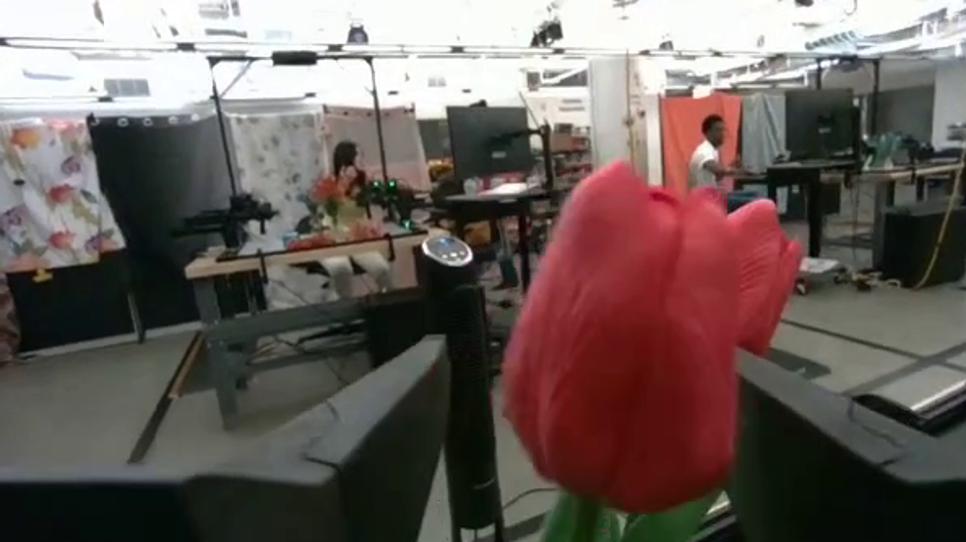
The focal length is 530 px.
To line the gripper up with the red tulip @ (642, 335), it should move 0.3 in right and 0.7 in up.
